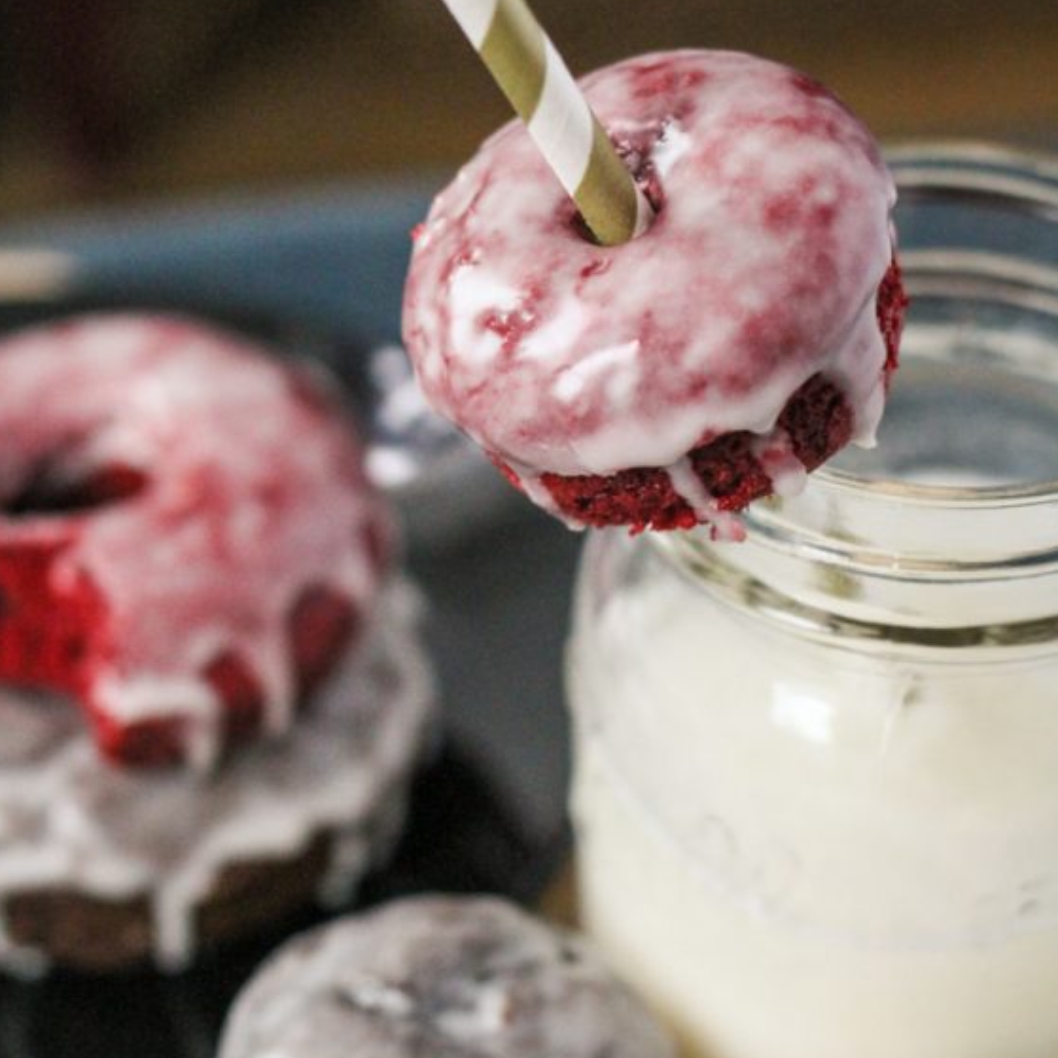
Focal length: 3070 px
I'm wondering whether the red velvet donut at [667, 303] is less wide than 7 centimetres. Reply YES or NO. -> YES.
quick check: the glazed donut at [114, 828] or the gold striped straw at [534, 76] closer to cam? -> The gold striped straw.
